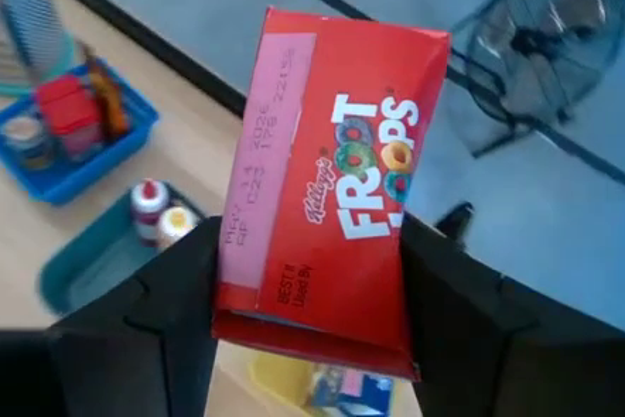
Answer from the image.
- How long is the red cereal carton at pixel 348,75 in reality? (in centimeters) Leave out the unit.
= 6.9
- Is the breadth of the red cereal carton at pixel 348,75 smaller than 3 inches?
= Yes
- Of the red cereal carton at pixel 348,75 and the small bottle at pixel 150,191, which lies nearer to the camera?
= red cereal carton
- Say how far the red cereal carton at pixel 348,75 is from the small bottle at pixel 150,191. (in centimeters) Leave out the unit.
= 33.9
